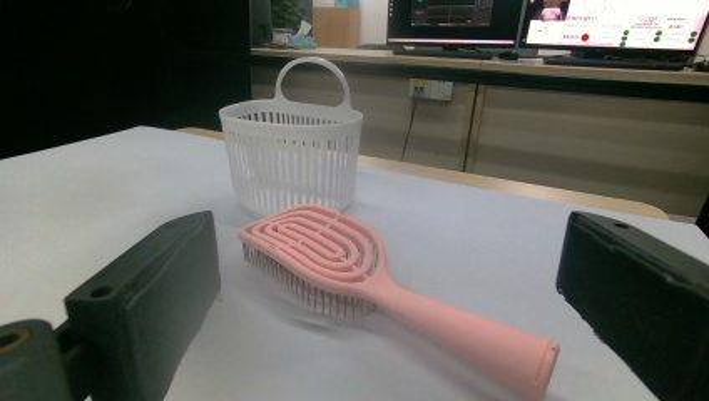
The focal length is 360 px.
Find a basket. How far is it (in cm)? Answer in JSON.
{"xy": [291, 139], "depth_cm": 30.3}
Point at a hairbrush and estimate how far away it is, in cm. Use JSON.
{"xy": [313, 246], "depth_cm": 25.0}
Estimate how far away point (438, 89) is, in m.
1.426
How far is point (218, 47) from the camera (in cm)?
141.6
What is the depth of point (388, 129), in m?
1.608
